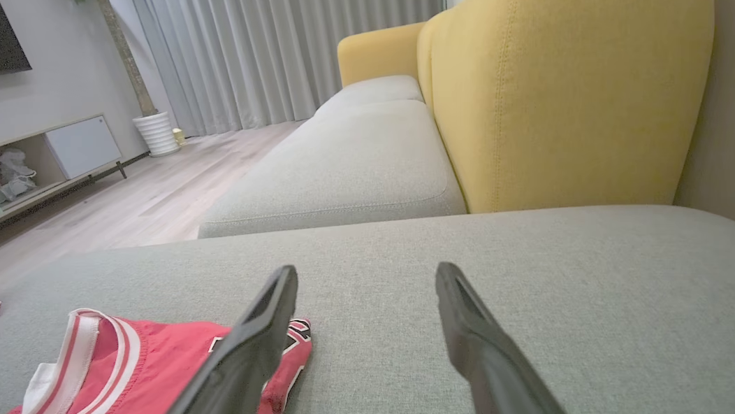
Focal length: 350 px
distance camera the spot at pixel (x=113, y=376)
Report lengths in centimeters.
23.4 cm
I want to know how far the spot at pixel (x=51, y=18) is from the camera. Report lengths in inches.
103.6 in
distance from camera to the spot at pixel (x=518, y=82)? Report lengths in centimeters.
50.4 cm
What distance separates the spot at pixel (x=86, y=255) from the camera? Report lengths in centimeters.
56.5 cm
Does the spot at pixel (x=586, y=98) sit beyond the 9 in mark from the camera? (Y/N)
Y
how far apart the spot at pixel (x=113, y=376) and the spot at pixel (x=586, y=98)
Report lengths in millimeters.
616 mm
